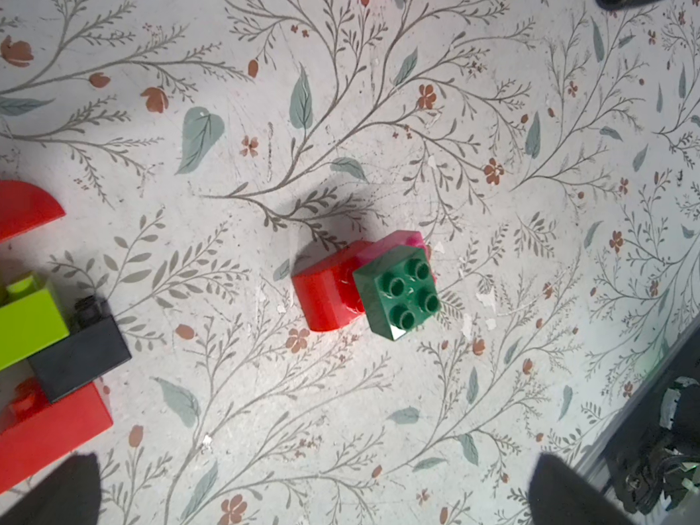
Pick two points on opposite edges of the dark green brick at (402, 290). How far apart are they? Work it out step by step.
True span: about 3.6 cm
Opposite edges: (363, 304), (433, 280)
Apparent span = sqrt((433 - 363)^2 + (304 - 280)^2) = 74 px
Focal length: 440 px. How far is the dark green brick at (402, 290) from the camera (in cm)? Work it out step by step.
Depth = focal length * true span / apparent span = 440 * 3.6 / 74 = 21.4 cm
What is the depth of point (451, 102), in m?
0.29
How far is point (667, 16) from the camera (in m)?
0.41
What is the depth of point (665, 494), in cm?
43.4
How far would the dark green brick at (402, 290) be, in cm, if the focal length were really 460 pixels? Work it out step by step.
Depth = focal length * true span / apparent span = 460 * 3.6 / 74 = 22.4 cm
